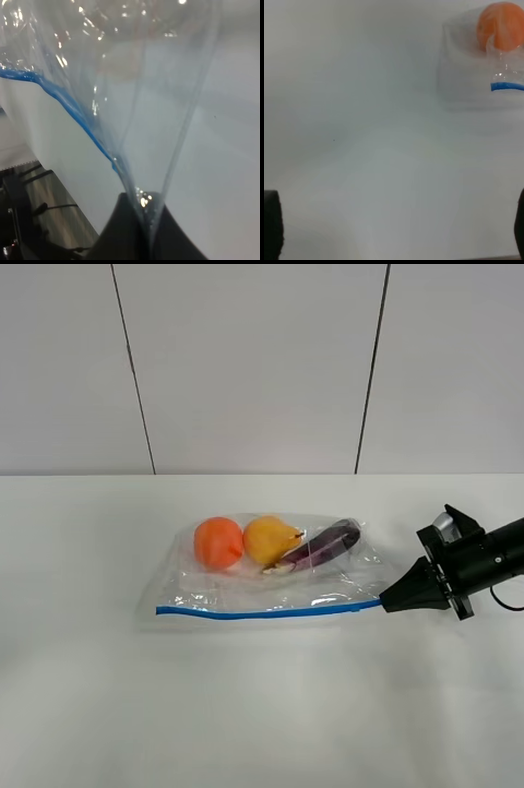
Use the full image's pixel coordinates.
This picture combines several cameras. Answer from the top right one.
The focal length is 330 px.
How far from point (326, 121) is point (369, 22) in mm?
222

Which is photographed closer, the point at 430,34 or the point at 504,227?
the point at 504,227

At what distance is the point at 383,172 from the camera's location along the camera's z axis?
44.0 centimetres

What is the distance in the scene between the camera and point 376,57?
549mm

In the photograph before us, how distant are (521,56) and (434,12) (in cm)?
18.0

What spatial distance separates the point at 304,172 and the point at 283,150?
0.144 ft

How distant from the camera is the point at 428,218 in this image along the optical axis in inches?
16.02

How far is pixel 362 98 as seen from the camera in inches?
19.83

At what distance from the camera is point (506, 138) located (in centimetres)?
47.9

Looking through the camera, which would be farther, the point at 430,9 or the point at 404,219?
the point at 430,9

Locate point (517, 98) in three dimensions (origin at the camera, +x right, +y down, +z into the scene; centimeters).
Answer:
(19.4, -5.0, 52.3)

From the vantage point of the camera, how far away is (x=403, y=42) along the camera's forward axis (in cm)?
57.2

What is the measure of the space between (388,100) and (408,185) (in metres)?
0.143

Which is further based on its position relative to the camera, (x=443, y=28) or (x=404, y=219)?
(x=443, y=28)

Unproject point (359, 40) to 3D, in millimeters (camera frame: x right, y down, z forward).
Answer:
(-59, -153, 565)

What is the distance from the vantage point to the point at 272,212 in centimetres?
11.3

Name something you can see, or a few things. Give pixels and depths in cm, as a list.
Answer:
- bag (503, 60): 54.9 cm

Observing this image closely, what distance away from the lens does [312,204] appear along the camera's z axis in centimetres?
40.9
